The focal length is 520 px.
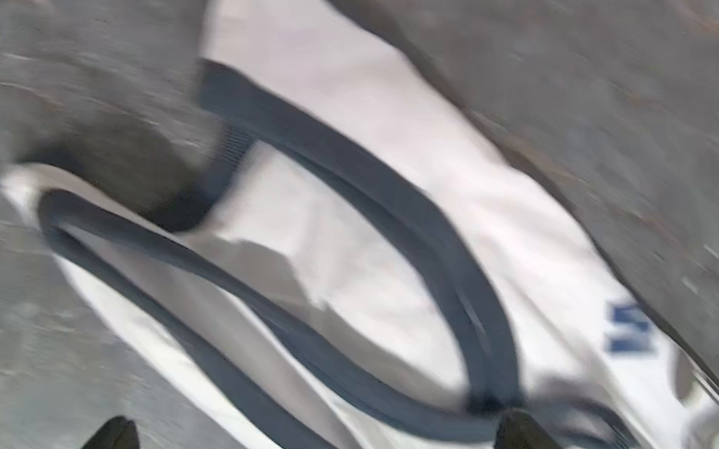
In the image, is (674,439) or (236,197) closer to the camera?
(236,197)

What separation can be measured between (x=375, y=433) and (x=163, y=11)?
0.662 ft

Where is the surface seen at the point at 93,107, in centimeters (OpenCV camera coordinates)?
(-10.7, -4.4, 19.6)

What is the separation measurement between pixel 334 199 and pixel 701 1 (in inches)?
9.79

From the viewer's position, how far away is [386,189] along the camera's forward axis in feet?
0.804

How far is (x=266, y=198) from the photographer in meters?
0.225

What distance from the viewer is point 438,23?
24.7 cm

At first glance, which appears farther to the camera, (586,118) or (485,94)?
(586,118)

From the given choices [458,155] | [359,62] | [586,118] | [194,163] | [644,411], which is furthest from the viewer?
[644,411]

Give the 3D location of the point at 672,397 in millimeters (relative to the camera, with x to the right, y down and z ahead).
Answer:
(176, 90, 323)

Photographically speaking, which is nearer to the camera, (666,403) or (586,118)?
(586,118)

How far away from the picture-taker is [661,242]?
1.018 ft

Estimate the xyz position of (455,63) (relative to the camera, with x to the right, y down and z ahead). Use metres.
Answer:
(0.047, -0.075, 0.252)

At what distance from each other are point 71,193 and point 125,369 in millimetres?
71

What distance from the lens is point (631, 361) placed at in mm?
309

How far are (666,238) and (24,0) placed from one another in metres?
0.340

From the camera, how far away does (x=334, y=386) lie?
0.808 ft

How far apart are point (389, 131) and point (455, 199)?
1.85 inches

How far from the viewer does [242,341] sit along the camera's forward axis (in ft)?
0.749

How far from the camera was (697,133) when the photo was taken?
314 mm

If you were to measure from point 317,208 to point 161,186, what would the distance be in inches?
2.69

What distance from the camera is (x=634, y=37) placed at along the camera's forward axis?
0.954ft

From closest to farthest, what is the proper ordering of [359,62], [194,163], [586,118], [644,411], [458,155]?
[194,163] → [359,62] → [458,155] → [586,118] → [644,411]
